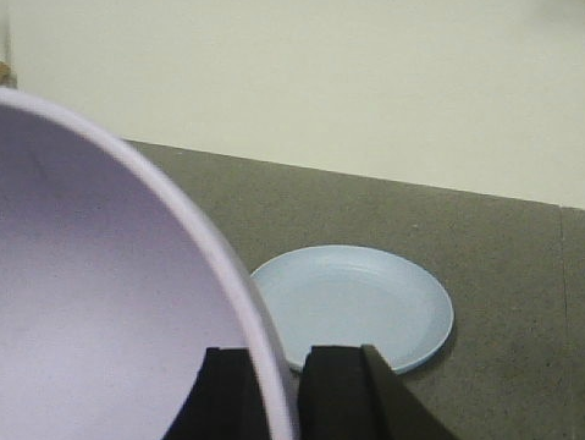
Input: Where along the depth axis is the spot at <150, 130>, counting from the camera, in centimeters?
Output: 111.0 centimeters.
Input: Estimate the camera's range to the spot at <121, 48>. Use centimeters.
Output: 105.9 centimeters.
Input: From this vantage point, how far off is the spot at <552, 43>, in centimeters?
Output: 81.9 centimeters.
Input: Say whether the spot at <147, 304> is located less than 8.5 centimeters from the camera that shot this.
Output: No.
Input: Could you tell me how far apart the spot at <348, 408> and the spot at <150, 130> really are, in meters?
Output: 1.067 meters.
